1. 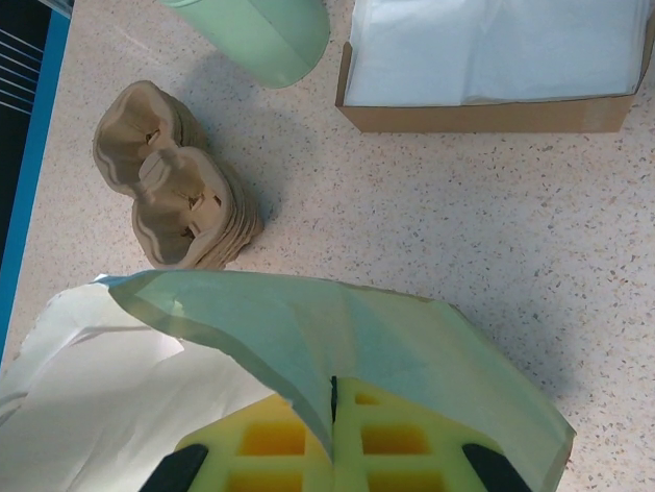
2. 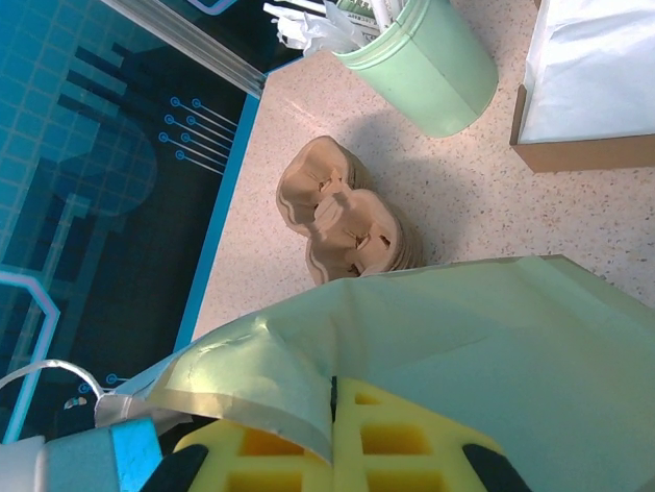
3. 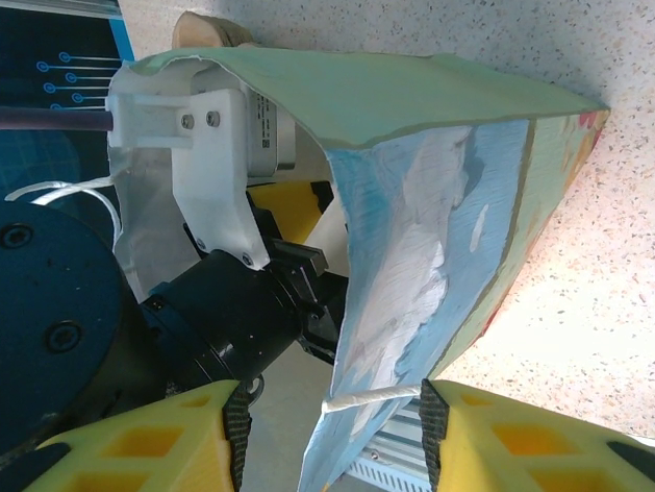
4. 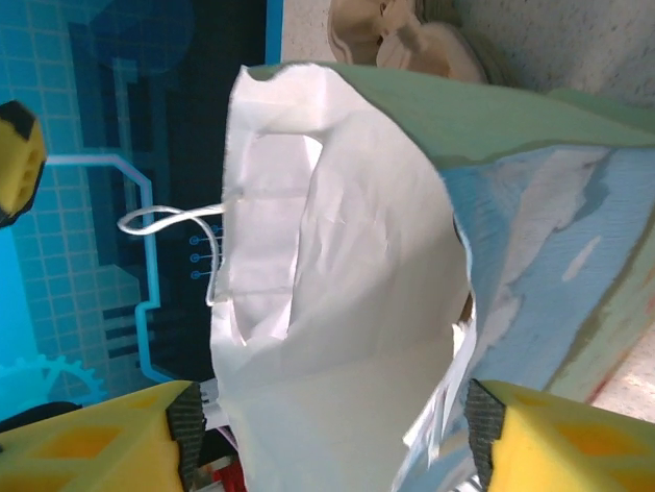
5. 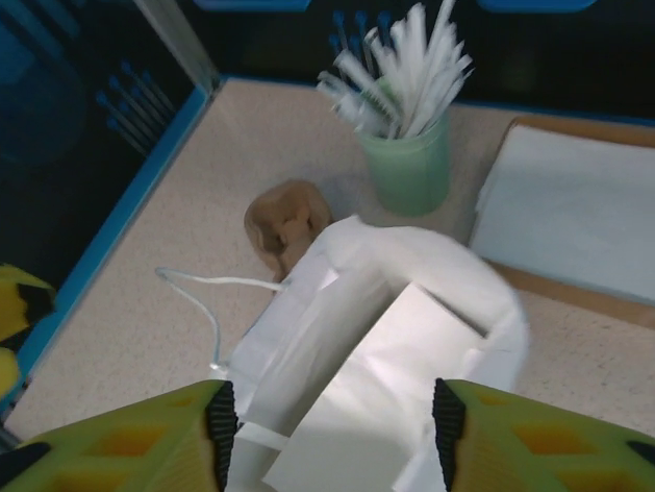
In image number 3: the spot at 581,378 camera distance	32.2 centimeters
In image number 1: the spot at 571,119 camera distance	28.4 centimeters
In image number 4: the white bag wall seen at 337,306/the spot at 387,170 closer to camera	the spot at 387,170
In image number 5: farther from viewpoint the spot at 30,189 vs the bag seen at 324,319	the spot at 30,189
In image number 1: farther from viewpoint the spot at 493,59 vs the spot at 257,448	the spot at 493,59
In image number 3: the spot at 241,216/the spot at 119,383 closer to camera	the spot at 119,383
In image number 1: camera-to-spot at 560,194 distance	30.4 centimeters
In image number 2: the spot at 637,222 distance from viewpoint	30.7 centimeters
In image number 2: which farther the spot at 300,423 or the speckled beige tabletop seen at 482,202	the speckled beige tabletop seen at 482,202
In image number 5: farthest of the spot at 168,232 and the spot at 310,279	the spot at 168,232
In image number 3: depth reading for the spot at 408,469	49.0 centimeters
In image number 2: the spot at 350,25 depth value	32.5 centimeters
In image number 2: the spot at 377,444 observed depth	7.2 centimeters
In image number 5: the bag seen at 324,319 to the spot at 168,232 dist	43.8 centimeters
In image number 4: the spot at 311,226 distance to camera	24.1 centimeters
